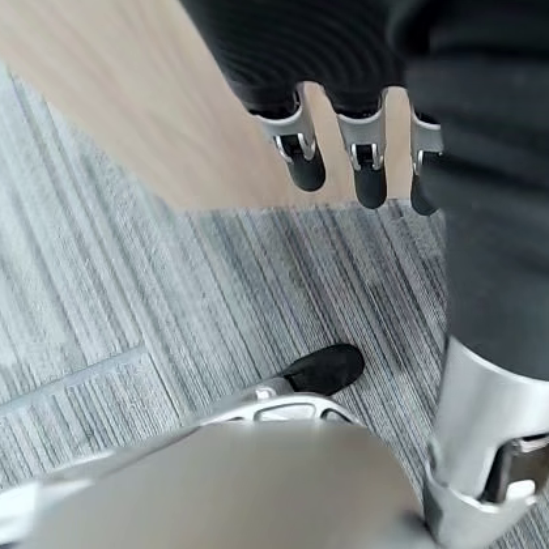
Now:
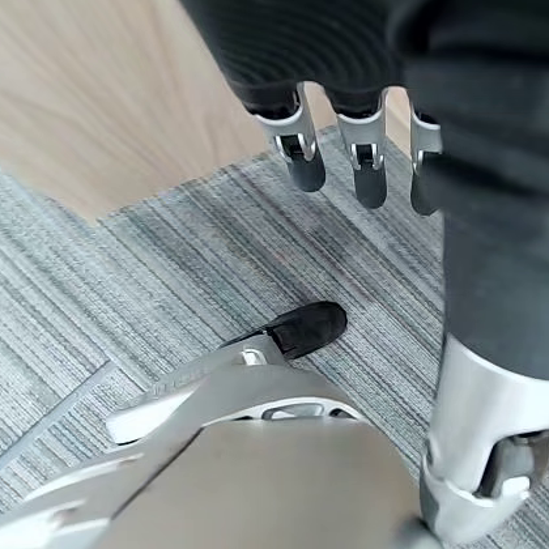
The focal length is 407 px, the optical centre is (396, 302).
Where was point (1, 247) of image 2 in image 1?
[88, 201]
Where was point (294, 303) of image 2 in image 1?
[328, 345]
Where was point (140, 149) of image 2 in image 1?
[247, 176]
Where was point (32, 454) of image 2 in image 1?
[42, 407]
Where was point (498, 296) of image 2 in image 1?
on the gripper
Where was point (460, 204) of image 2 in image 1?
on the gripper
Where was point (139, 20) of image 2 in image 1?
hidden
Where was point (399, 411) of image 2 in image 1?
hidden
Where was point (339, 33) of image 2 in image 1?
on the gripper
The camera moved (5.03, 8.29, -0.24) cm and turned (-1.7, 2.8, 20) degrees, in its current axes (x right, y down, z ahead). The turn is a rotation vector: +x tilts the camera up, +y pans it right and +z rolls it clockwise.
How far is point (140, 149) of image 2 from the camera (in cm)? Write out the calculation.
Match in image 1: (247, 176)
Lens distortion: small
Without the rotation = (247, 176) rotated by (1.7, -2.8, -20) degrees = (186, 224)
Parallax in y = 224 - 149 = 75 px
Pixels from centre = 224 - 302 = -78 px
Depth = (focal length × move down - pixels from centre × move ahead) / parallax = (407 × 8.29 - (-78) × (-0.24)) / 75 = (3374.03 - 18.72) / 75 = 3355.31 / 75 = 44.7 cm
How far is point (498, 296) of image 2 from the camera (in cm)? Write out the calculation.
Match in image 1: it moves with the camera, so can't triangulate
Depth ≈ 6.8 cm
